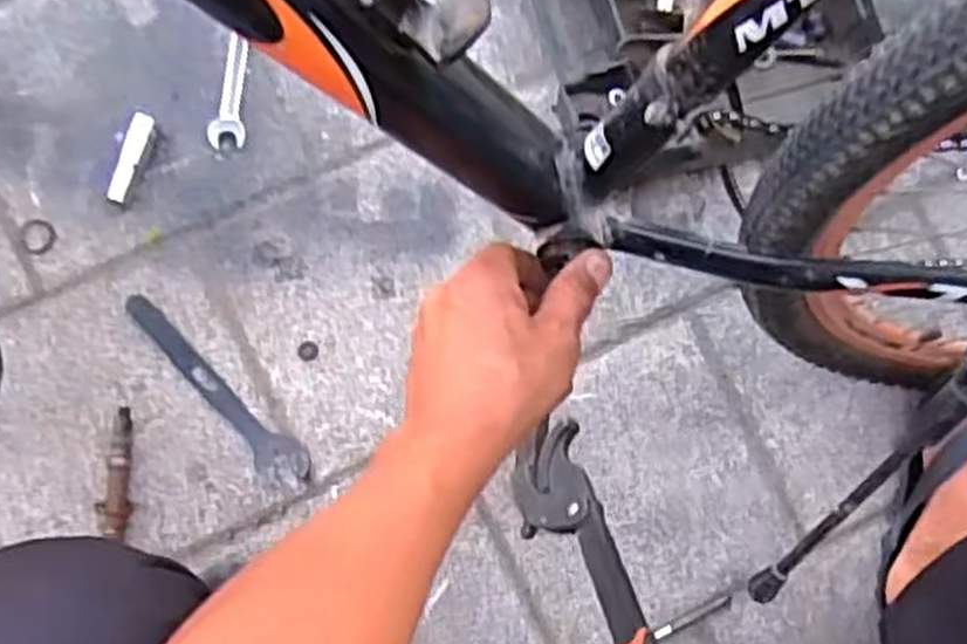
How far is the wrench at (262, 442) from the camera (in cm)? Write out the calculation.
Opposite edges: (125, 309), (309, 484)
Real size across the line of sight ≈ 22.0 cm
Size in pixels = √((309 − 125)² + (484 − 309)²) = 254 px
Focal length ≈ 930 px
Depth = focal length × real size / size in pixels = 930 × 22.0 / 254 = 80.6 cm
